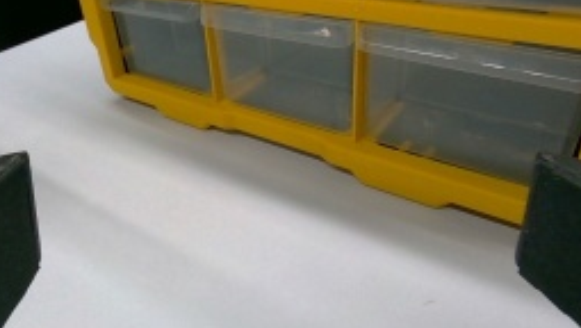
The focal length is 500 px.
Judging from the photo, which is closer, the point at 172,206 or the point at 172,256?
the point at 172,256

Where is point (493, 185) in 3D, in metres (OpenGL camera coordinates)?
(0.109, -0.011, -0.285)

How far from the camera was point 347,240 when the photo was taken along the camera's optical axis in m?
0.288

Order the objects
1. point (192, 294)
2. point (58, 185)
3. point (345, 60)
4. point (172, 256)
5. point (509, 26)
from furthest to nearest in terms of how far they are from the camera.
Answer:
1. point (58, 185)
2. point (345, 60)
3. point (172, 256)
4. point (192, 294)
5. point (509, 26)

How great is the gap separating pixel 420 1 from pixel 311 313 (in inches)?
6.60

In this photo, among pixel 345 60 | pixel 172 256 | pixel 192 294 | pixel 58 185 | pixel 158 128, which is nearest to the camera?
pixel 192 294

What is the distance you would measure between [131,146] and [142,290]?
0.155 meters

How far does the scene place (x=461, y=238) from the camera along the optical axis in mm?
286

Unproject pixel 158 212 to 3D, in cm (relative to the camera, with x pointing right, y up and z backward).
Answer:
(-8.5, -3.2, -31.4)

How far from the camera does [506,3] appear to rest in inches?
9.43

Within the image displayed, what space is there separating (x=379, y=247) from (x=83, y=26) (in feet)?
1.900

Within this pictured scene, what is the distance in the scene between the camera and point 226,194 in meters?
0.328

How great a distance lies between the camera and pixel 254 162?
14.05 inches

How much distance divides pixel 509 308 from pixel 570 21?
132mm

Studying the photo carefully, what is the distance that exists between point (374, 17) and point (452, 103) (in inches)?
2.54

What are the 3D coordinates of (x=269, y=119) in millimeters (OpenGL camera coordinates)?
(-16, 33, -360)

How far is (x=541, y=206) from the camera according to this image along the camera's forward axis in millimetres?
95

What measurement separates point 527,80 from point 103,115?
1.112 feet

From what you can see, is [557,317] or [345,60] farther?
[345,60]

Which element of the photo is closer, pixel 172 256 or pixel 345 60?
pixel 172 256

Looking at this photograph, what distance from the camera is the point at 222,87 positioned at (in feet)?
1.250

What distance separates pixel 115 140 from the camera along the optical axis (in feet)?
1.291

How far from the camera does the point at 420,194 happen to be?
12.06 inches
